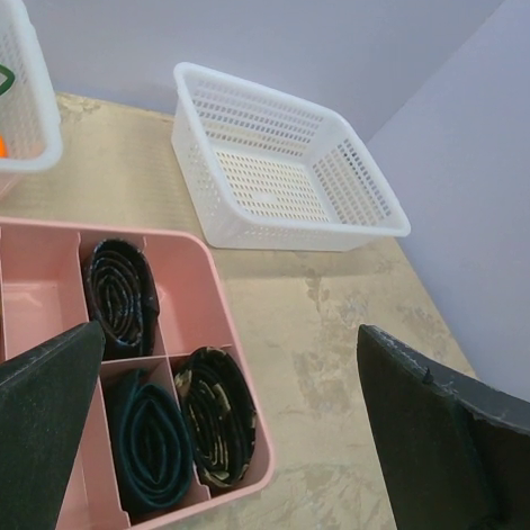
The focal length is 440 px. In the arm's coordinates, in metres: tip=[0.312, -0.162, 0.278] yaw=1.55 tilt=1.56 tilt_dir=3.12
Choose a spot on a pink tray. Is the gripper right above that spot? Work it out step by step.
Pink tray: at (34, 259)
Going straight down, the gripper lands at: (54, 502)
Offset right in the picture ≈ -0.075 m
Offset up in the picture ≈ 0.172 m
Picture right, in the arm's axes = (cos(yaw), sin(yaw)) = (cos(1.55), sin(1.55)) = (0.021, 1.000)
Picture up, in the arm's axes = (-sin(yaw), cos(yaw)) = (-1.000, 0.021)
Move = offset right * picture right + offset up * picture up = -0.075 * (0.021, 1.000) + 0.172 * (-1.000, 0.021) = (-0.174, -0.071) m
New position = tip + move = (0.312, -0.162) + (-0.174, -0.071) = (0.138, -0.233) m
Length of the move = sqrt((-0.174)^2 + (-0.071)^2) = 0.188 m
Lined up (within 0.02 m)? 0.188 >= 0.02, so no
